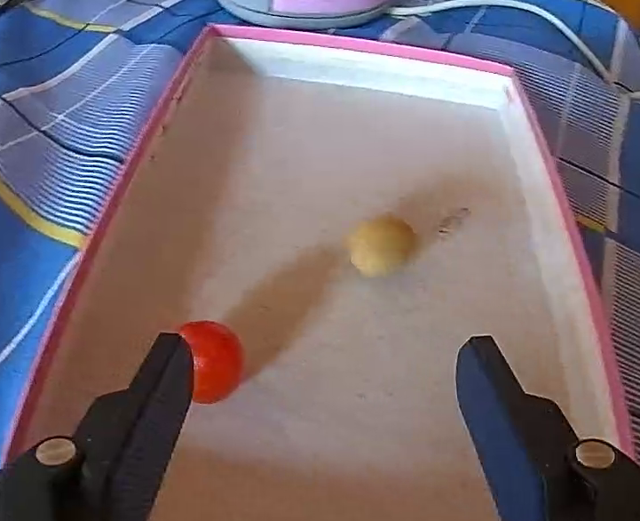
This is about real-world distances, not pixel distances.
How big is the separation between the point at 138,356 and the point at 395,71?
0.217 meters

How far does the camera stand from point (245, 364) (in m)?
0.191

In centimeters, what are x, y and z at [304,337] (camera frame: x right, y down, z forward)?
(-0.6, 2.9, 20.2)

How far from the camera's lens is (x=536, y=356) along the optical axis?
205mm

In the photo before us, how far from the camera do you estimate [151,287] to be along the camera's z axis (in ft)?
0.677

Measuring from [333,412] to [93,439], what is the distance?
0.114 m

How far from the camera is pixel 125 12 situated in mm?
360

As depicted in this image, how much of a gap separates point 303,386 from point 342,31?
0.265 meters

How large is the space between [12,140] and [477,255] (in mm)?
242

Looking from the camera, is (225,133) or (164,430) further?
(225,133)

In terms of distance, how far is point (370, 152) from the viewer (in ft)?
0.905

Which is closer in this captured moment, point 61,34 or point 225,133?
point 225,133

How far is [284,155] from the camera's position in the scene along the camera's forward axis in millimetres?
267

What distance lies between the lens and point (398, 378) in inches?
7.64

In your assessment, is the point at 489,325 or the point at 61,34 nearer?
the point at 489,325

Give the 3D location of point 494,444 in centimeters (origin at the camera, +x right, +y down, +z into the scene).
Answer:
(3.1, 3.3, 9.0)

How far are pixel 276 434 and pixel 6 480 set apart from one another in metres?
0.116

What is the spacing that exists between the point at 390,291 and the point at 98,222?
11.7cm

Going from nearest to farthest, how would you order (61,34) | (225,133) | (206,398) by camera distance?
(206,398) → (225,133) → (61,34)

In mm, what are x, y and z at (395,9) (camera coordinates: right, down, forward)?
(59, -193, 389)

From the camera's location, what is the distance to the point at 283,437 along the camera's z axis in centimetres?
17.5

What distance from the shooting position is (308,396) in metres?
0.186

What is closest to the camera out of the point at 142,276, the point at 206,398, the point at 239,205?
the point at 206,398
